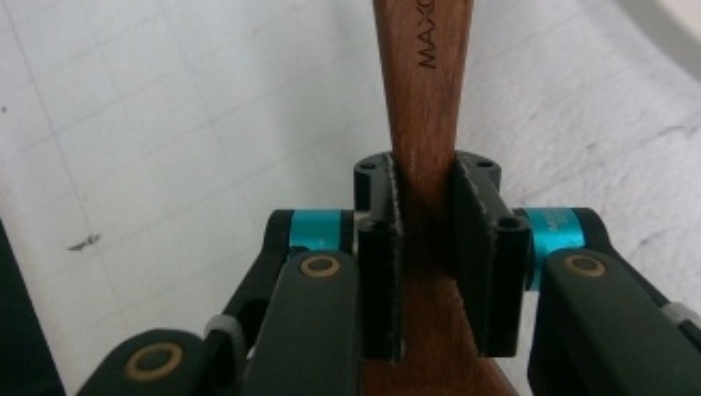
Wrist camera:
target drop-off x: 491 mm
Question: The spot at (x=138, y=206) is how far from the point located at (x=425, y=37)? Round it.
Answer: Approximately 4 inches

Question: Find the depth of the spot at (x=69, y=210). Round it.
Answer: Approximately 6 inches

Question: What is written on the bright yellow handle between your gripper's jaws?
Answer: The handle is brown wood rather than yellow, and the visible letters on it look like 'MAXO', cut off at the top of the view.

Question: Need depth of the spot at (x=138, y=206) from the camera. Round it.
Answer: Approximately 6 inches

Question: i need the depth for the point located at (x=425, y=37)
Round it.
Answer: Approximately 3 inches

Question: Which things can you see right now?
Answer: I can see my black gripper with teal parts, a brown wooden object between its jaws, and a pale surface with faint grid lines and dark marks.

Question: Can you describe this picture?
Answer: A black two-jawed gripper with teal accents is closed around a brown wooden object above a whitish, marked surface.

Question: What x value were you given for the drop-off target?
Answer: The drop-off target's x value is 491 mm.

